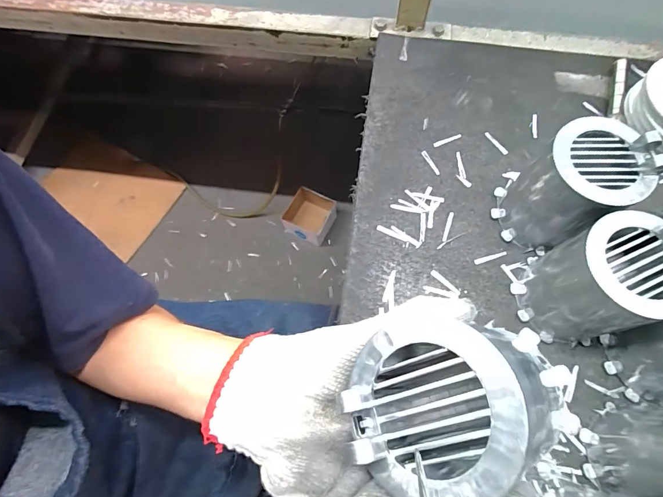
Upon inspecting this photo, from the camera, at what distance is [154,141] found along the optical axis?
136.0 cm

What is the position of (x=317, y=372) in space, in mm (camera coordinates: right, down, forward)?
(-8, 71, 212)

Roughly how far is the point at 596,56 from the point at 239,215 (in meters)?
1.057

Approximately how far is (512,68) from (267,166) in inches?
39.39

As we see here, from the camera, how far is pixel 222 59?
153.5cm

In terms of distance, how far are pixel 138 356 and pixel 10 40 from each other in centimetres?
204.7

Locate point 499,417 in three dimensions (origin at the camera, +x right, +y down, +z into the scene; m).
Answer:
(0.072, 0.072, 0.159)

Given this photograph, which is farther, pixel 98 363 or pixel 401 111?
pixel 401 111

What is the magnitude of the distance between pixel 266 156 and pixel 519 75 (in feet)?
3.262

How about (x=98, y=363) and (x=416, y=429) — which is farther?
(x=98, y=363)

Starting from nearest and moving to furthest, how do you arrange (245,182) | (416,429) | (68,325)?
1. (416,429)
2. (68,325)
3. (245,182)

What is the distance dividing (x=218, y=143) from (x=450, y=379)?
4.369 ft

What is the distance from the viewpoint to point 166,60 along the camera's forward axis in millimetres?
1586

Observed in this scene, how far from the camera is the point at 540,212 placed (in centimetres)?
35.8

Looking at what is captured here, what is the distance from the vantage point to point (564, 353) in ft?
1.207

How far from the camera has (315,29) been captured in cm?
53.3

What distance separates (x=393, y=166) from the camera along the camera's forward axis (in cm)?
44.8

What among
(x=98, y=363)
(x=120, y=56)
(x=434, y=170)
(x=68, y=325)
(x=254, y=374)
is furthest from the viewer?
(x=120, y=56)

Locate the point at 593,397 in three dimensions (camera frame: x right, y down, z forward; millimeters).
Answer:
(251, 142, 353)

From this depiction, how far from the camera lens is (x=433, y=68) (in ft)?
1.640

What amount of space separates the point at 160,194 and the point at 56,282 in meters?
1.198

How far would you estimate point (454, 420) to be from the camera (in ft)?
0.557

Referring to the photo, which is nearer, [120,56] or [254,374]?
[254,374]
